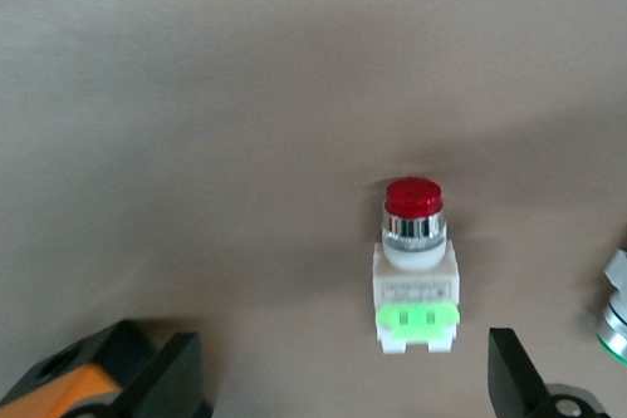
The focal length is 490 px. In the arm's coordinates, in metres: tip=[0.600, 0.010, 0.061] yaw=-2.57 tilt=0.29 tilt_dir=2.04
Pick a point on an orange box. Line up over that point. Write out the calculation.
Orange box: at (43, 411)
Spot straight below the gripper: (360, 234)
Offset right in the image ≈ -0.131 m
Offset up in the image ≈ -0.052 m
Image right, in the arm's axes = (cos(yaw), sin(yaw)) = (cos(-2.57), sin(-2.57)) = (-0.841, -0.541)
Image up, in the arm's axes = (-sin(yaw), cos(yaw)) = (0.541, -0.841)
Move = offset right * image right + offset up * image up = -0.131 * (-0.841, -0.541) + (-0.052) * (0.541, -0.841) = (0.082, 0.115) m
Target = tip + move = (0.600, 0.010) + (0.082, 0.115) = (0.682, 0.125) m
Length of the move = sqrt(0.082^2 + 0.115^2) = 0.141 m
Lined up to begin with (within 0.02 m)? 0.141 >= 0.02, so no
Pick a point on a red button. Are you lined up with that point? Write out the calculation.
Red button: at (414, 265)
Spot straight below the gripper: (360, 234)
Offset right in the image ≈ 0.025 m
Offset up in the image ≈ 0.000 m
Image right, in the arm's axes = (cos(yaw), sin(yaw)) = (cos(-2.57), sin(-2.57)) = (-0.841, -0.541)
Image up, in the arm's axes = (-sin(yaw), cos(yaw)) = (0.541, -0.841)
Move = offset right * image right + offset up * image up = 0.025 * (-0.841, -0.541) + 0.000 * (0.541, -0.841) = (-0.021, -0.014) m
Target = tip + move = (0.600, 0.010) + (-0.021, -0.014) = (0.579, -0.004) m
Length of the move = sqrt((-0.021)^2 + (-0.014)^2) = 0.025 m
Lined up (within 0.02 m)? 0.025 >= 0.02, so no
